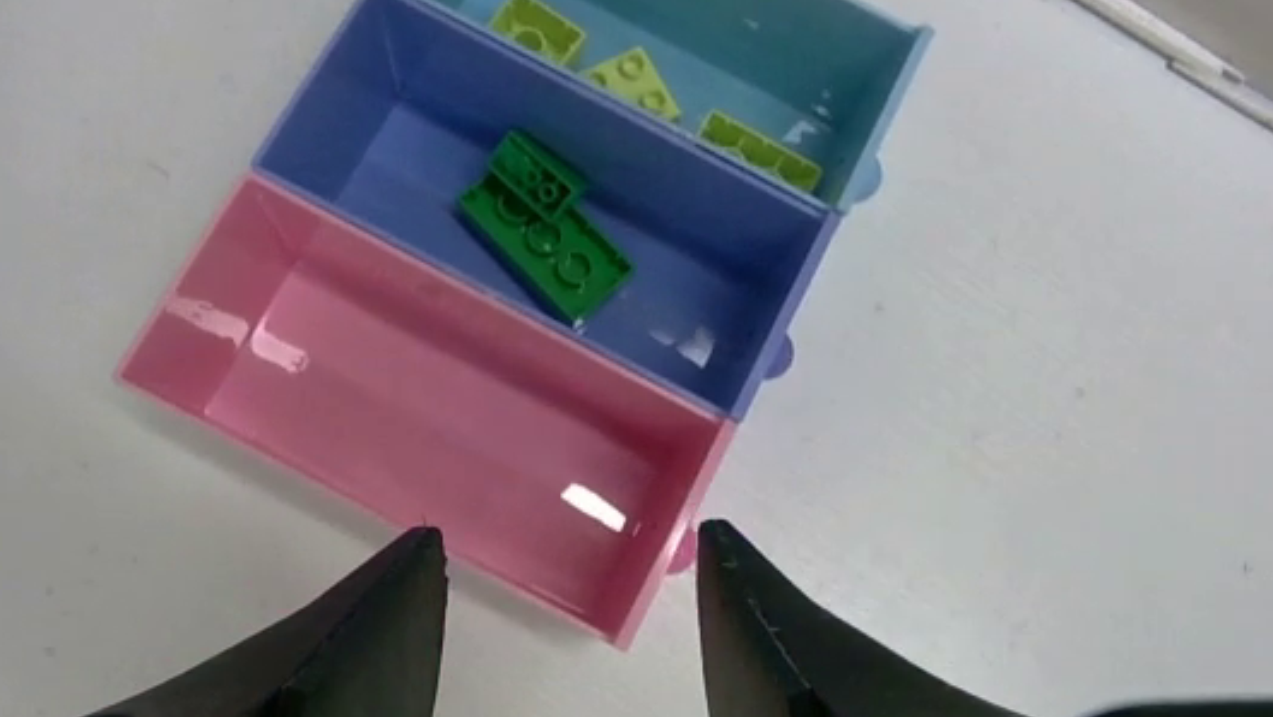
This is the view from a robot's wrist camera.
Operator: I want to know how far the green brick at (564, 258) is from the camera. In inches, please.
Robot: 13.6 inches
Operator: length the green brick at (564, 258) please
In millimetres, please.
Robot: 64 millimetres
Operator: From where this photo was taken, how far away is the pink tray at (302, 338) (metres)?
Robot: 0.345 metres
